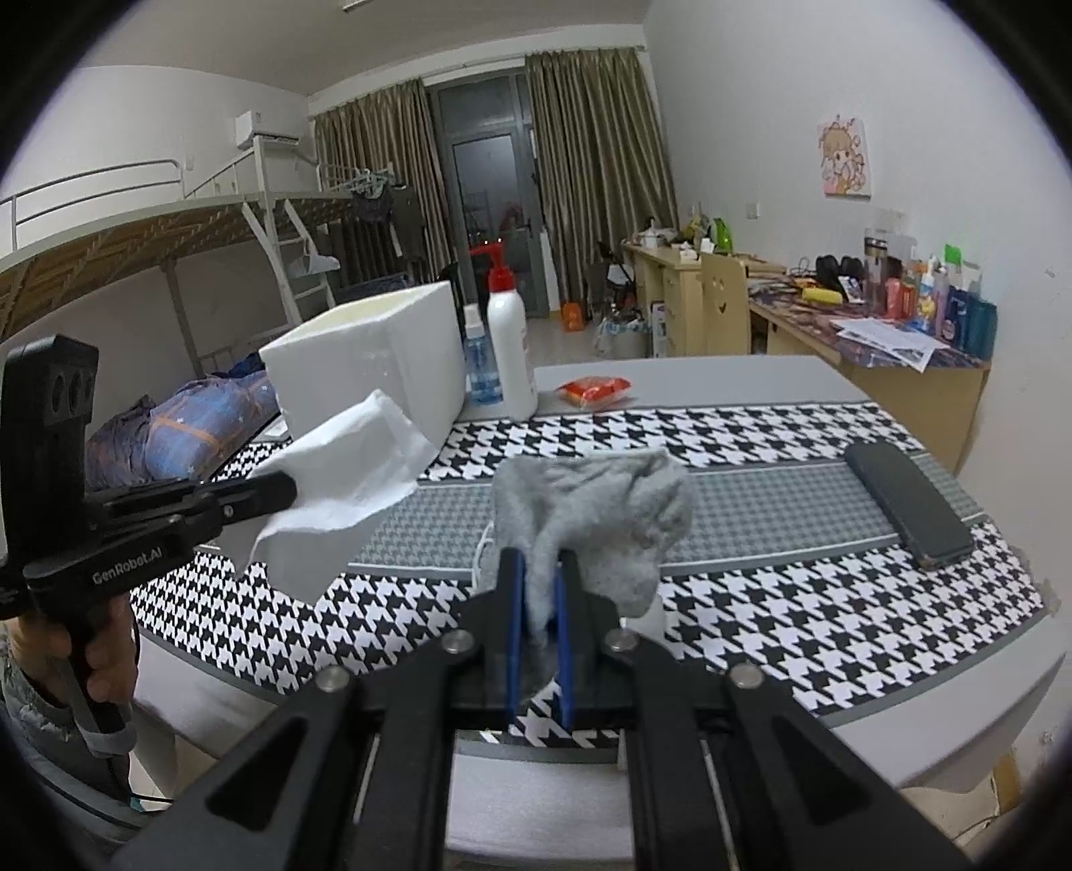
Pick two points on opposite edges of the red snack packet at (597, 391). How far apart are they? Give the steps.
True size: about 8.3 cm
Opposite edges: (563, 399), (631, 385)
Apparent size = sqrt((631 - 563)^2 + (399 - 385)^2) = 69 px
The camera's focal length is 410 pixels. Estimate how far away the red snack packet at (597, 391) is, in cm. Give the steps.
Depth = focal length * true size / apparent size = 410 * 8.3 / 69 = 49.3 cm
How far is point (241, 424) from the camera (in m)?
1.243
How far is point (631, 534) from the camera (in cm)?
13.0
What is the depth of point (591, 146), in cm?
287.2
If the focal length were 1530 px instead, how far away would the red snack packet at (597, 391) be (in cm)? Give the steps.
Depth = focal length * true size / apparent size = 1530 * 8.3 / 69 = 184.0 cm
